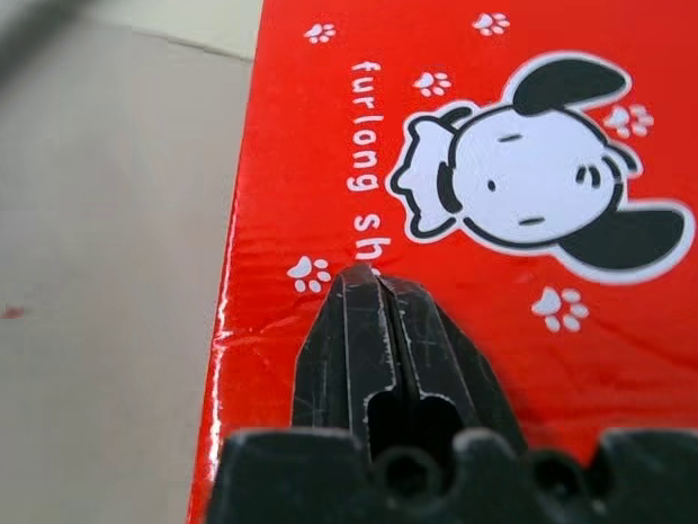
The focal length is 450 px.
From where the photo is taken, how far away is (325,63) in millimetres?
148

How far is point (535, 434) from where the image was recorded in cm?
9.2

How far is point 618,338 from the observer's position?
0.10 meters

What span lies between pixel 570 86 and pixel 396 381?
109 mm

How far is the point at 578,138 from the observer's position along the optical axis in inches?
4.71

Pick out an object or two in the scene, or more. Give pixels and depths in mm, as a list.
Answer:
- lid [494, 165]: 120 mm

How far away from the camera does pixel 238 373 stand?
10.4 cm

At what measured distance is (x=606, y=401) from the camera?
93 mm

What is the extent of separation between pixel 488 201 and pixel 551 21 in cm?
7.0

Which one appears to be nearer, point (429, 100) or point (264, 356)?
point (264, 356)

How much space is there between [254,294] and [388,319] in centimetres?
4.8

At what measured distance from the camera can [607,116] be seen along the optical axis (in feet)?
0.40

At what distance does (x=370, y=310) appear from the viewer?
0.258ft

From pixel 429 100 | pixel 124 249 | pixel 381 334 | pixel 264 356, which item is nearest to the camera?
pixel 381 334

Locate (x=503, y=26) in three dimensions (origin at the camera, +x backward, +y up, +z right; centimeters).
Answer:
(-14.2, 7.5, 4.9)

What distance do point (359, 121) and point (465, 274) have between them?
0.06 meters

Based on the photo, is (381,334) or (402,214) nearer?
(381,334)

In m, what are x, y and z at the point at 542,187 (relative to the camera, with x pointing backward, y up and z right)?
(-0.115, 0.019, 0.050)
